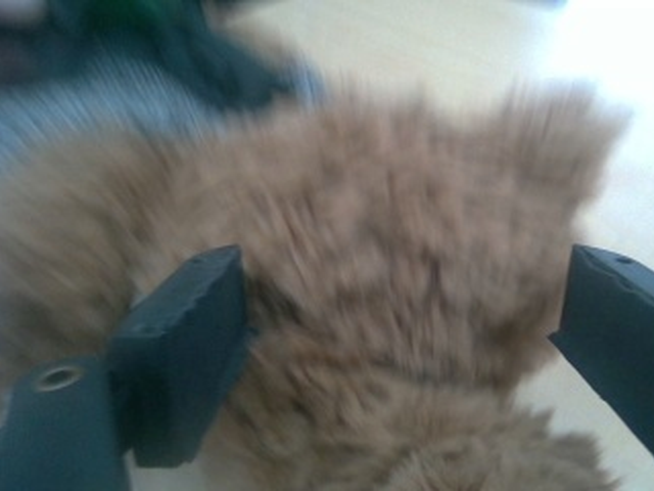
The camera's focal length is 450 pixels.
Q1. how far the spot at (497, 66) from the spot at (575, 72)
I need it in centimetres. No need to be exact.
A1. around 7 cm

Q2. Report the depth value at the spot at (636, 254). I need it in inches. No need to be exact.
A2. around 9 in

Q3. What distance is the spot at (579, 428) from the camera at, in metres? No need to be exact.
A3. around 0.18 m

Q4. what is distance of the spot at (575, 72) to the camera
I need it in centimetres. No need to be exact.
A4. around 36 cm

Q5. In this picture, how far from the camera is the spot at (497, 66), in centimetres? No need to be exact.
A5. around 39 cm

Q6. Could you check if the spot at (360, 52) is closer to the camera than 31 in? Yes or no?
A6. yes

